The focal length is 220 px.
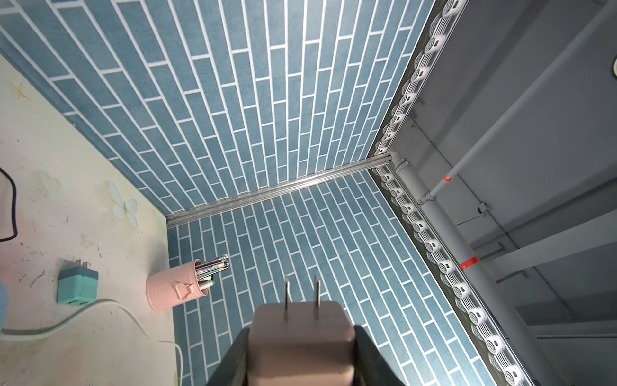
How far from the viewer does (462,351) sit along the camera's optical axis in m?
0.638

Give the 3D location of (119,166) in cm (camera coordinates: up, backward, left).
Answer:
(9.9, -55.6, 46.8)

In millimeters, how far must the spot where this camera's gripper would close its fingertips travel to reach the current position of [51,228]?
439

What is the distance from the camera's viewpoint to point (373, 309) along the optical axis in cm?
68.5

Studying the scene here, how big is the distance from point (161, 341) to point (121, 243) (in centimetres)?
23.6

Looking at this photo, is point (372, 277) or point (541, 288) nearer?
point (372, 277)

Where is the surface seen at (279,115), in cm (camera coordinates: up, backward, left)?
(24.0, -60.9, 6.2)

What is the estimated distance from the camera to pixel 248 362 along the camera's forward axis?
77 mm

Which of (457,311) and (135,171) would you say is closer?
(135,171)

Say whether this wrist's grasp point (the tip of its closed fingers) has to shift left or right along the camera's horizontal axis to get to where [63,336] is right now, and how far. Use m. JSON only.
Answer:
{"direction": "left", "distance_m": 0.328}

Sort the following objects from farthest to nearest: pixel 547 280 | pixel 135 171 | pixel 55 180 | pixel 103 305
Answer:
pixel 547 280 > pixel 135 171 > pixel 103 305 > pixel 55 180

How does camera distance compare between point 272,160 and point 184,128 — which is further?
point 272,160

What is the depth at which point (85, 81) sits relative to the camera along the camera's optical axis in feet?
1.313

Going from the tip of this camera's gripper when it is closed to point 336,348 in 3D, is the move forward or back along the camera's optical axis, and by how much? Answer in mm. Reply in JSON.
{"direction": "back", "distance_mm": 18}

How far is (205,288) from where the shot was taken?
573 mm

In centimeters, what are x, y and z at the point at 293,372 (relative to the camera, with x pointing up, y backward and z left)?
(-5.4, -7.6, 0.3)

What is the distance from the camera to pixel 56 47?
35.0cm

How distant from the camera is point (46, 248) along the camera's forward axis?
1.005ft

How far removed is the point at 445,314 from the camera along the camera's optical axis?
0.682 meters

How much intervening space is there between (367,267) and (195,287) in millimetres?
531

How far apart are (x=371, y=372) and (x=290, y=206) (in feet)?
2.561

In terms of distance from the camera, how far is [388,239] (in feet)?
2.591

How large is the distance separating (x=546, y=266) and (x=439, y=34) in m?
2.335

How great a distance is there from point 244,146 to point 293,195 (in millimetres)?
284

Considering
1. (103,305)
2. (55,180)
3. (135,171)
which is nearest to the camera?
(55,180)

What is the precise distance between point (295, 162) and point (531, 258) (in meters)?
2.080

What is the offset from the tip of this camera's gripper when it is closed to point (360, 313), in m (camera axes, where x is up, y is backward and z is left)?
(-0.263, -0.584, -0.185)
